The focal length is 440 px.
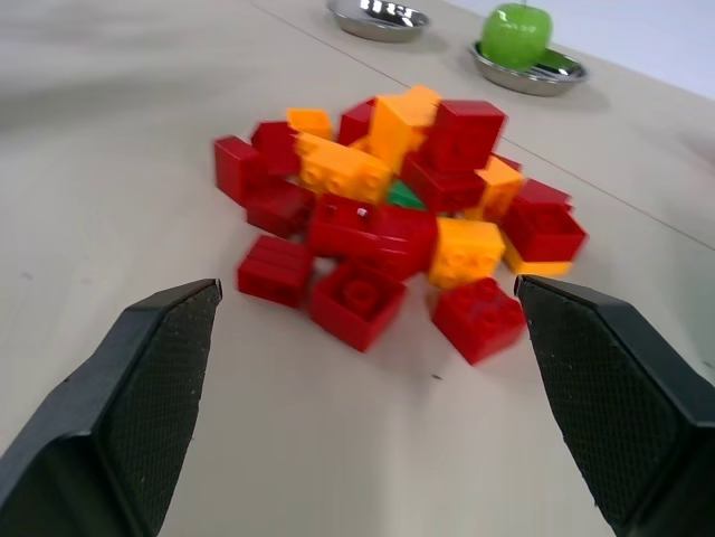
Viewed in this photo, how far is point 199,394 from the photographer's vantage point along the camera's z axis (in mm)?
90

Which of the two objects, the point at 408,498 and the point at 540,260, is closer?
the point at 408,498

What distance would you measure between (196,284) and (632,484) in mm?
88

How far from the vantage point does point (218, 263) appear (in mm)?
225

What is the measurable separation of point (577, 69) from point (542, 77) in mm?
43

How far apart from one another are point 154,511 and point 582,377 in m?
0.075

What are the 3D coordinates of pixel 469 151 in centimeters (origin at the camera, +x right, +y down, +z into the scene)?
(6.1, -6.0, 22.7)

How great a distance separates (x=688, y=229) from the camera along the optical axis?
0.312 m

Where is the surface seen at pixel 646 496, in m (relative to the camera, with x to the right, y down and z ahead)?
(0.042, 0.033, 0.062)

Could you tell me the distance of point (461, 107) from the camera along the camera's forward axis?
21.7 centimetres

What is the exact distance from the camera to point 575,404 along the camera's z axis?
0.079 metres

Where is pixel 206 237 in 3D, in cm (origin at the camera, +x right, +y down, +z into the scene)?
(-7.9, -1.6, 23.9)

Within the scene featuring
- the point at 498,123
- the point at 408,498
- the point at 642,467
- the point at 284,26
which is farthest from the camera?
the point at 284,26

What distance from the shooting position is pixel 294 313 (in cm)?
21.4

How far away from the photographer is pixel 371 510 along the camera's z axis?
151mm

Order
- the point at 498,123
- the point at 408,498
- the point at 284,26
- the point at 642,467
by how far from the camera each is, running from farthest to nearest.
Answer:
1. the point at 284,26
2. the point at 498,123
3. the point at 408,498
4. the point at 642,467

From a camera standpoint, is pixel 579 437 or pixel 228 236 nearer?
pixel 579 437

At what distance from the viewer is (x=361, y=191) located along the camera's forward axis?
25.2 cm

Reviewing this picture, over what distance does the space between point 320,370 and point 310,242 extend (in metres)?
0.064

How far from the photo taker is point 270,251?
214 mm

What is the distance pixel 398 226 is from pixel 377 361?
66 millimetres

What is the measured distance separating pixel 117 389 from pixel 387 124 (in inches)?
8.82
